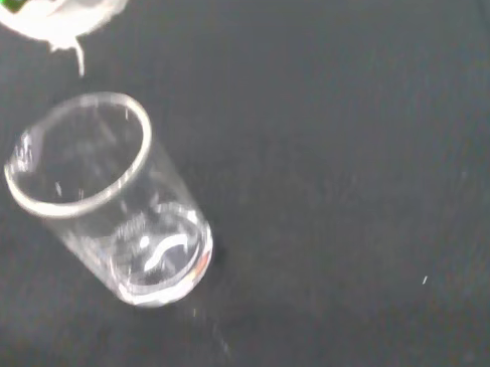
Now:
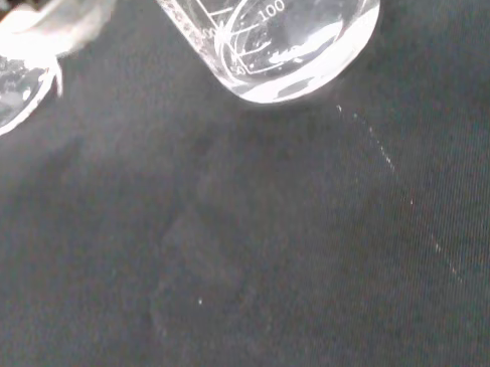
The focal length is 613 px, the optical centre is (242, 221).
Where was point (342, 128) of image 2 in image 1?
[197, 325]
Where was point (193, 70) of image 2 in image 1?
[89, 276]
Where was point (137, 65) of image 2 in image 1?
[42, 268]
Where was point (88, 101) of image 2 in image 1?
[2, 294]
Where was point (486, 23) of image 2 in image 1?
[272, 264]
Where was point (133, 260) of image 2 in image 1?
out of view
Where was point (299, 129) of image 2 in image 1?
[169, 325]
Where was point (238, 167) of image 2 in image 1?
[131, 351]
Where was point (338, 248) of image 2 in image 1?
out of view
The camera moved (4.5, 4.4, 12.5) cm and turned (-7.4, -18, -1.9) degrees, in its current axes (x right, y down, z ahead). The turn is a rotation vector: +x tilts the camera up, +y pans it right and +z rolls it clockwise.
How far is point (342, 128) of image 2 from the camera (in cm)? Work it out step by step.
Match in image 1: (197, 325)
Lens distortion: small
With the camera's turn undone = (197, 325) rotated by (7.4, 18, 1.9) degrees = (390, 248)
Shift in y = 248 - 128 = 120 px
Pixels from centre = 248 - 221 = 27 px
Depth = (focal length * move down - pixels from centre * move ahead) / shift = (613 * 4.4 - 27 * 12.5) / 120 = (2697.2 - 337.5) / 120 = 2359.7 / 120 = 19.7 cm
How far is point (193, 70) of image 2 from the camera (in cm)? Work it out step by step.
Match in image 1: (89, 276)
Lens distortion: small
With the camera's turn undone = (89, 276) rotated by (7.4, 18, 1.9) degrees = (285, 194)
Shift in y = 194 - 70 = 124 px
Pixels from centre = 194 - 221 = -27 px
Depth = (focal length * move down - pixels from centre * move ahead) / shift = (613 * 4.4 - (-27) * 12.5) / 124 = (2697.2 - (-337.5)) / 124 = 3034.7 / 124 = 24.5 cm
